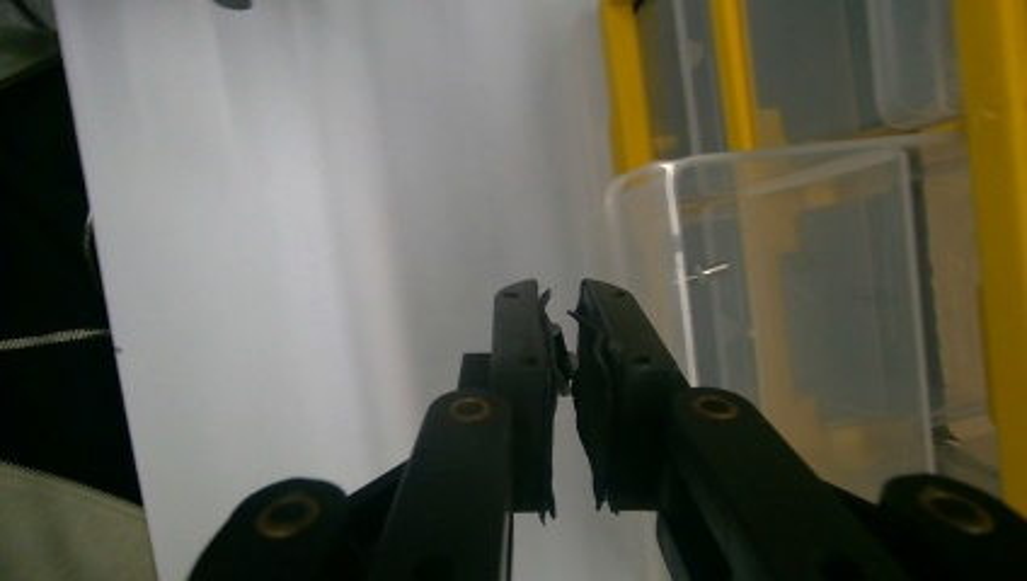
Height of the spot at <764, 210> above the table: 12 cm
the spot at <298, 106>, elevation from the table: 0 cm
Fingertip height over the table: 21 cm
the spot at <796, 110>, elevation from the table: 14 cm
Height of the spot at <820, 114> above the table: 15 cm
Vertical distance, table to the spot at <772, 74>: 13 cm
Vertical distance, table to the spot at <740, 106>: 12 cm
